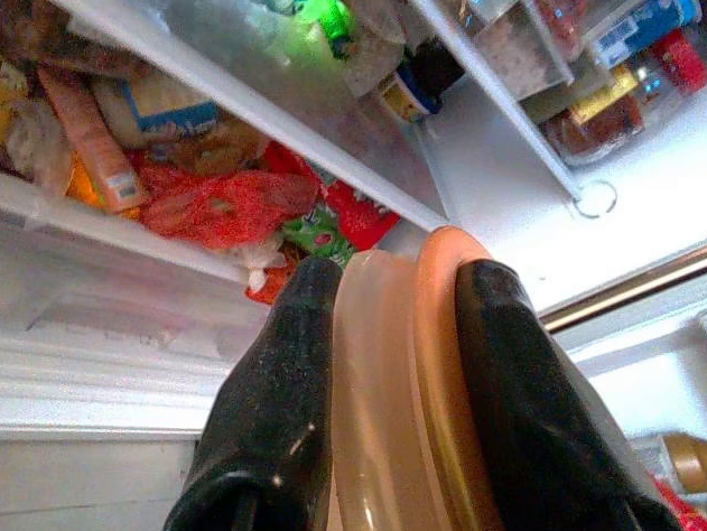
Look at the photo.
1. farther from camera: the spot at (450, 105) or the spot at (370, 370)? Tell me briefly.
Looks like the spot at (450, 105).
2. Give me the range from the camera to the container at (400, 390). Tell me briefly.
Its depth is about 74 millimetres.
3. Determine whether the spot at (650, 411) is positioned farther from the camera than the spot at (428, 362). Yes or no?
yes
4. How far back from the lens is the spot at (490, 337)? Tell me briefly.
69 millimetres, roughly.
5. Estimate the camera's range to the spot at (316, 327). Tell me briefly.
74 millimetres, roughly.
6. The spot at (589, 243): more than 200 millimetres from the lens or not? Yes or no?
yes
